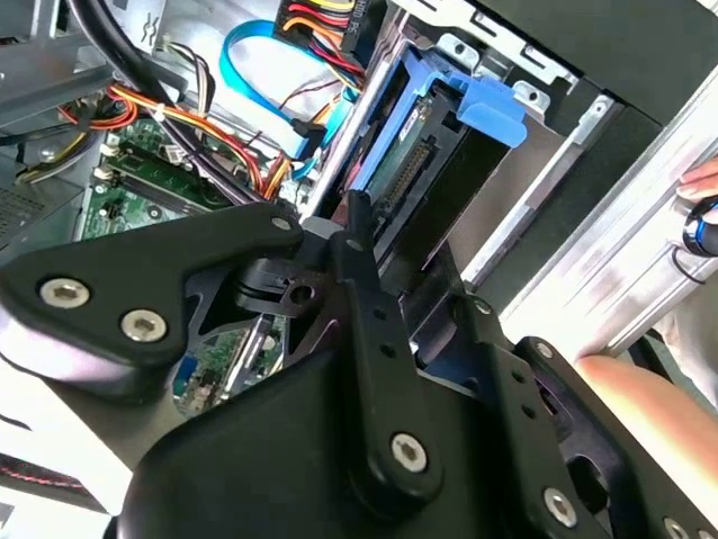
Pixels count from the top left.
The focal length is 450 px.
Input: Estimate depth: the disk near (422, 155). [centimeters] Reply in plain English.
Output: The range from the camera to the disk near (422, 155) is 13.3 centimeters.
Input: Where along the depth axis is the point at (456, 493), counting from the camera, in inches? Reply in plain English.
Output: Measured from the camera, the point at (456, 493) is 2.8 inches away.
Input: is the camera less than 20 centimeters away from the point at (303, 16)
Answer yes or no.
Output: Yes.
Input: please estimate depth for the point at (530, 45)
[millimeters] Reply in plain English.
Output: Seen from the camera, the point at (530, 45) lies at a depth of 157 millimeters.
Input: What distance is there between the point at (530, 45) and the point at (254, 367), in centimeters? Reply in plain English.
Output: The segment joining the point at (530, 45) and the point at (254, 367) has a length of 37.5 centimeters.
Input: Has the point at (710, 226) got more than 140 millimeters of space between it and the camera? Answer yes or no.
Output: Yes.
